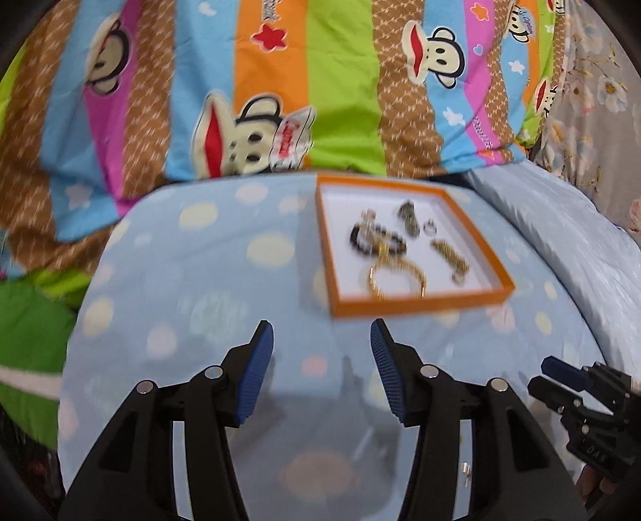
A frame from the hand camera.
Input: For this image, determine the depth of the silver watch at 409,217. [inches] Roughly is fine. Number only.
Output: 12
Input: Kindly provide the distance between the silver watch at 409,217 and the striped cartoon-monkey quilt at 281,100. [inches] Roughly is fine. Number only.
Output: 11
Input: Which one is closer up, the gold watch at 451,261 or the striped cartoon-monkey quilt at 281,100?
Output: gold watch
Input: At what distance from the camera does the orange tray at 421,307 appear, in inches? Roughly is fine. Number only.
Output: 8
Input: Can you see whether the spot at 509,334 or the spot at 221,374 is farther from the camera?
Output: spot at 509,334
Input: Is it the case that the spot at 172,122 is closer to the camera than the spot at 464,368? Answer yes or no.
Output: no
